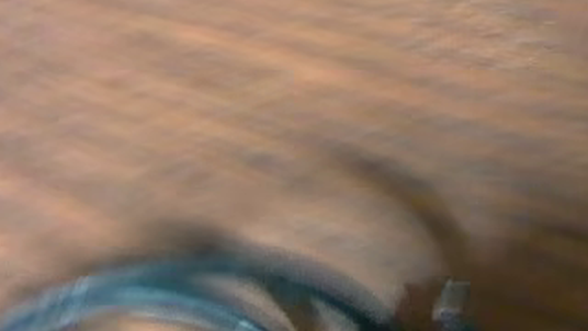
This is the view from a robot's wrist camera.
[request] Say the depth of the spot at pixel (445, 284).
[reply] 9.9 cm, roughly.
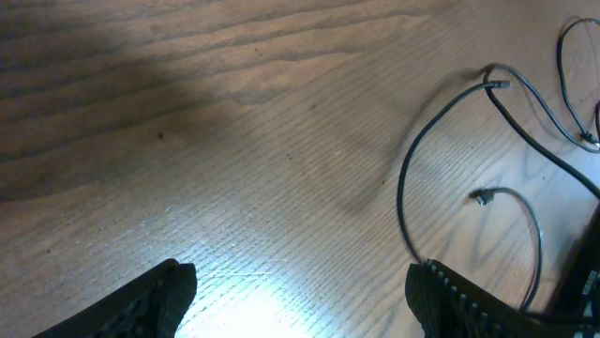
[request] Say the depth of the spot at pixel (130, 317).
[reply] 6.6 cm, roughly.
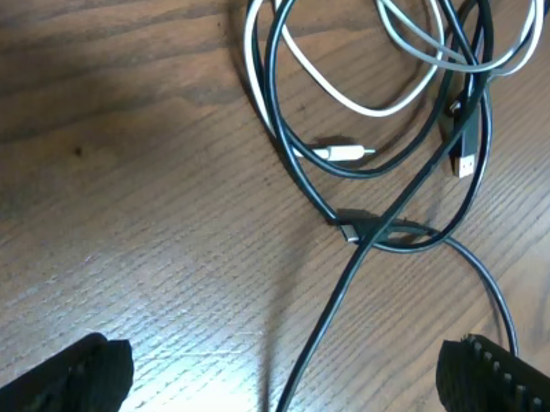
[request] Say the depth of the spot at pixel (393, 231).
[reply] 22.7 cm, roughly.
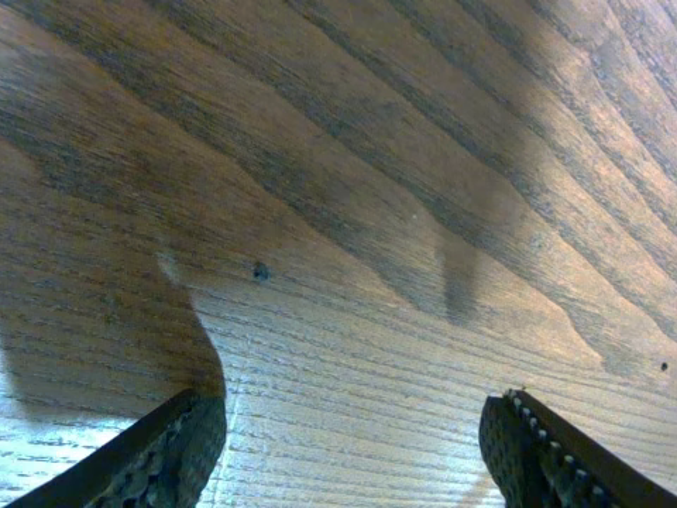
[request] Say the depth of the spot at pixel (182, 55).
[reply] 7.4 cm, roughly.
